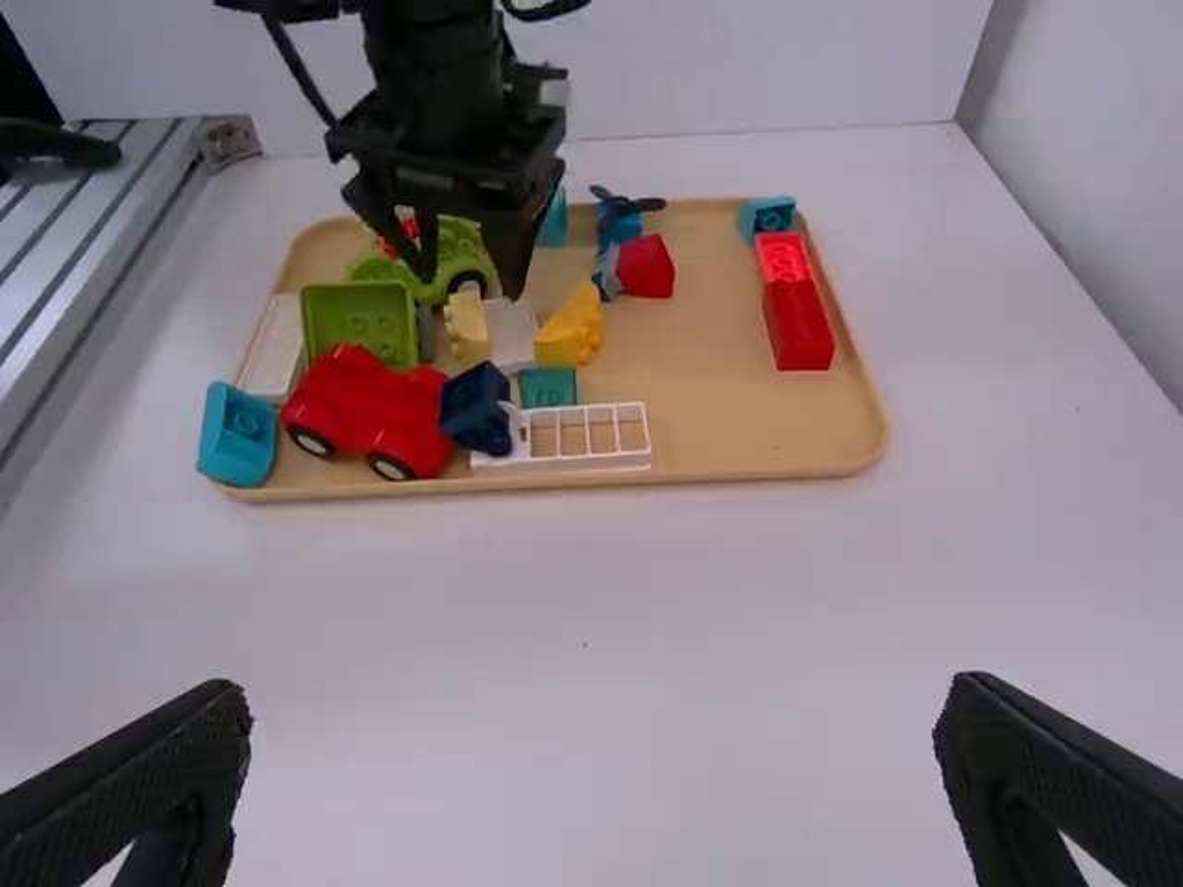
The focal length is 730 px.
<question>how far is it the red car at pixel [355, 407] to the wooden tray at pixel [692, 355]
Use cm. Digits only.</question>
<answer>20.4</answer>
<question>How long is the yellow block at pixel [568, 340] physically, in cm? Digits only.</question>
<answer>5.3</answer>
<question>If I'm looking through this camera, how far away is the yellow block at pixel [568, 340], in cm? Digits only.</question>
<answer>42.6</answer>
